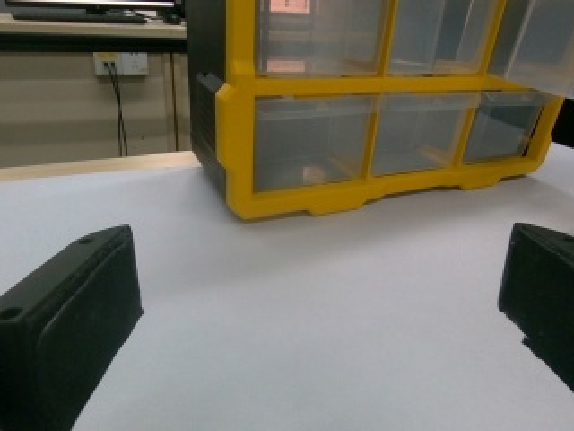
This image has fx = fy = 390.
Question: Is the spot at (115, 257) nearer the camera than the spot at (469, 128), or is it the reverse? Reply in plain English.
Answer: The spot at (115, 257), it seems.

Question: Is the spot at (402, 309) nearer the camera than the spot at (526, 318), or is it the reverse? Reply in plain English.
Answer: The spot at (526, 318), it seems.

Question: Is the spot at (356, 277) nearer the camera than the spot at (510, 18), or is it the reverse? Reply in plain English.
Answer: The spot at (356, 277), it seems.

